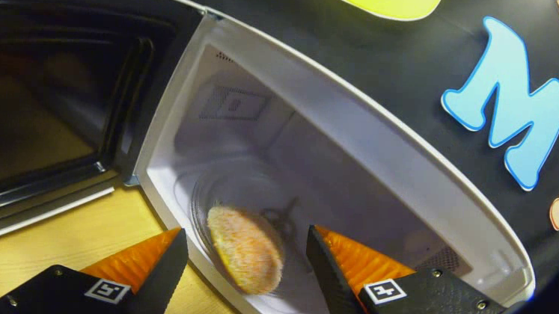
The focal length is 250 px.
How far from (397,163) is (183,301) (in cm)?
23.6

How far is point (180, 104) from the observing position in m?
0.213

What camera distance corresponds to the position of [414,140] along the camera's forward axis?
4.18 inches

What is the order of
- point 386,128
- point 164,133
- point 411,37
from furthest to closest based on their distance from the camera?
point 411,37 → point 164,133 → point 386,128

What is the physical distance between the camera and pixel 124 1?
94 mm

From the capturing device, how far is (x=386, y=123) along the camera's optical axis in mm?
113

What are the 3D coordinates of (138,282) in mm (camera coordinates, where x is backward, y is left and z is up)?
(-76, 56, -63)

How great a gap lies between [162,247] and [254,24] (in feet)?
2.015

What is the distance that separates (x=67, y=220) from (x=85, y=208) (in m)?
0.030

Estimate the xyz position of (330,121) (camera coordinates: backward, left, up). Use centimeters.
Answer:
(-13.1, -2.9, 2.2)

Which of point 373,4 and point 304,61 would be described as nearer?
point 304,61

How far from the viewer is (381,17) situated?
403mm

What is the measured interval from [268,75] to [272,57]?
1.4 cm

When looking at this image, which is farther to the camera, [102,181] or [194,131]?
[194,131]

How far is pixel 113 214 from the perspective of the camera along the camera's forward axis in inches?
8.48

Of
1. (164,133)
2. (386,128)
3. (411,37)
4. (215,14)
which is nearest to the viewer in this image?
(386,128)

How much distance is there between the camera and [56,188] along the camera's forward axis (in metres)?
0.143

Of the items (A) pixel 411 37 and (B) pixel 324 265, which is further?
(A) pixel 411 37

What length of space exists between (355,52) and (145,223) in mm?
513

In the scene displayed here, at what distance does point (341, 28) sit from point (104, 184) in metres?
0.547

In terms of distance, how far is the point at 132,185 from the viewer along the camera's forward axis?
9.74 inches

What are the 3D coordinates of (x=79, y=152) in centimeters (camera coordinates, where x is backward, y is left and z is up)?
(-16.5, 18.3, -0.1)

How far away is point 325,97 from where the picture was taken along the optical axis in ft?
0.424
